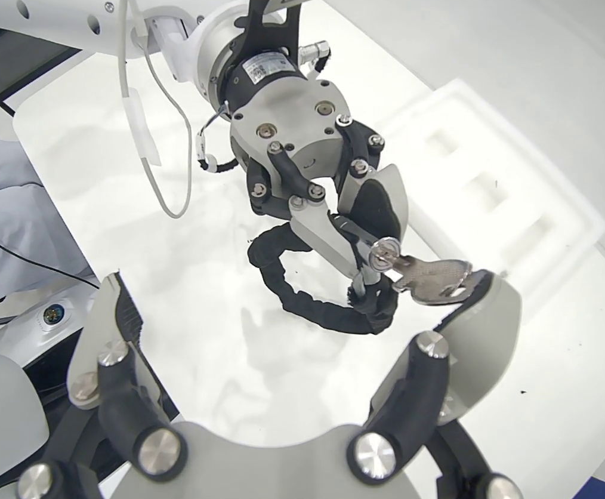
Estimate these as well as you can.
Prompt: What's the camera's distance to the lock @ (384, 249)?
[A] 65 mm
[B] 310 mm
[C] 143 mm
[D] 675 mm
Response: C

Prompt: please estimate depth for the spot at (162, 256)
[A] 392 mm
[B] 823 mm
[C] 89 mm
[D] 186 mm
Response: A

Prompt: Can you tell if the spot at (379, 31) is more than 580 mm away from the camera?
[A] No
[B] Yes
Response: B

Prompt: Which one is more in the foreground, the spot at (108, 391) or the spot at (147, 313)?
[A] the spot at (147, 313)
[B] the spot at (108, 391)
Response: B

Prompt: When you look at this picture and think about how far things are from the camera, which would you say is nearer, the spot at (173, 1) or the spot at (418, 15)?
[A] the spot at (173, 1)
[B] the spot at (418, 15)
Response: A

